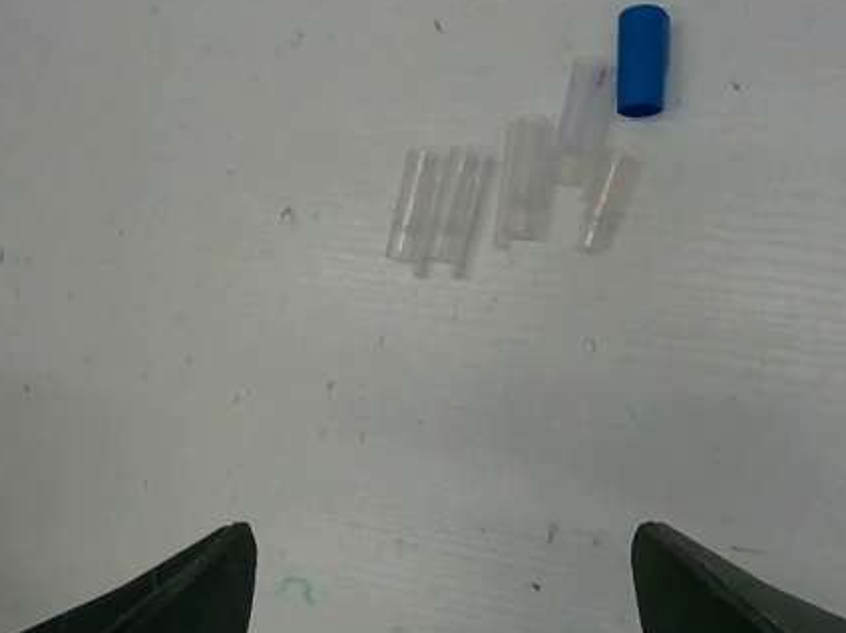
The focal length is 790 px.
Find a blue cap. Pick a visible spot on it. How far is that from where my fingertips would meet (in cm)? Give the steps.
Where the fingertips would meet: at (442, 506), depth ≈ 14.9 cm
Blue cap: at (643, 22), depth ≈ 24.1 cm
Ahead = object depth - fingertip depth = 24.1 - 14.9 = 9.2 cm
Right of the fingertips ≈ 6.2 cm
Down from the fingertips ≈ -13.9 cm
Distance = √(ahead² + right² + down²) = √(9.2² + 6.2² + (-13.9)²) = 17.8 cm
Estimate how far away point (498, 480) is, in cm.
27.8
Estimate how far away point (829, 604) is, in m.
0.24
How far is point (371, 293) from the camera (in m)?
0.29
